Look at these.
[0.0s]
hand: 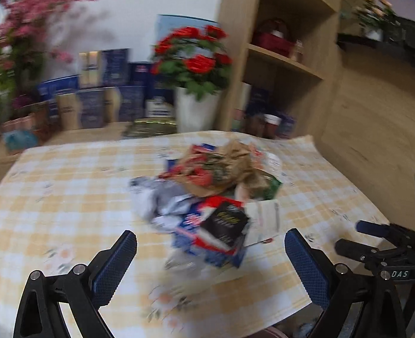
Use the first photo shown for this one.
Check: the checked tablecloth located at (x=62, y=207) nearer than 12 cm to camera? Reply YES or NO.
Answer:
NO
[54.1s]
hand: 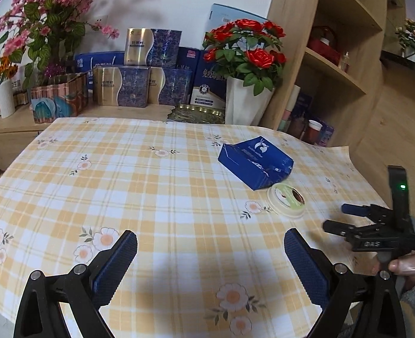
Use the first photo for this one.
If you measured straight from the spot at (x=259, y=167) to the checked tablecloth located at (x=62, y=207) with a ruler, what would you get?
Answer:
41.4 cm
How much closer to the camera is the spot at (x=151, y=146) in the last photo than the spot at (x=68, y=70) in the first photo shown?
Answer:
22.2 cm
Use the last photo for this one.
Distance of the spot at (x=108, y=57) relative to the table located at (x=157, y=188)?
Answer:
70.5 cm
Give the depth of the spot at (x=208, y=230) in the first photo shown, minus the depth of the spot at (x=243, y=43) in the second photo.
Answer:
-24.3 cm
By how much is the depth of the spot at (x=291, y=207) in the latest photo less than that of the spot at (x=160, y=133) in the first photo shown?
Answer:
37.7 cm
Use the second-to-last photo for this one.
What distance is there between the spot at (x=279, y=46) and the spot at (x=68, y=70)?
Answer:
103.0 cm
